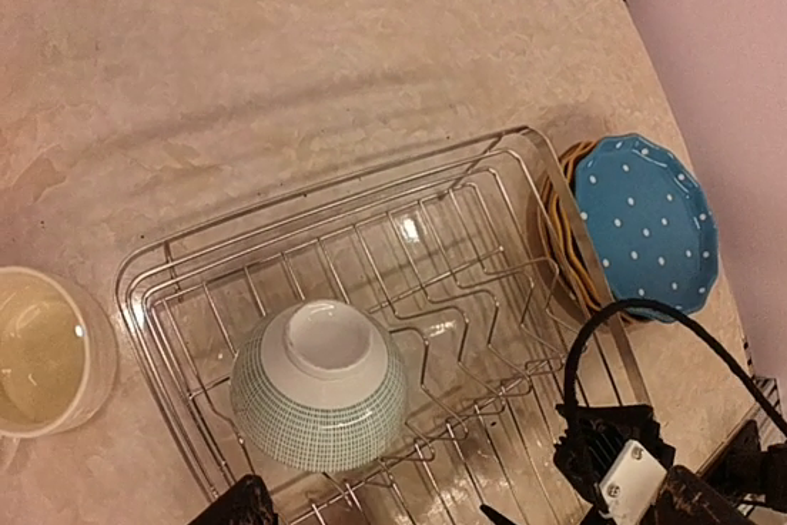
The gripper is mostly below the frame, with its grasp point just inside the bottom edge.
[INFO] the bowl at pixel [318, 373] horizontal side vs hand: left
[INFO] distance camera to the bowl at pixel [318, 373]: 0.244 meters
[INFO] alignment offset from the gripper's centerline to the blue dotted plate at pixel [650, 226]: 0.198 meters to the right, 0.105 meters down
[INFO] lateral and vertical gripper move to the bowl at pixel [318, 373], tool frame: 0.071 meters to the left, 0.075 meters down
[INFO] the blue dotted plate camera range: 0.491 meters
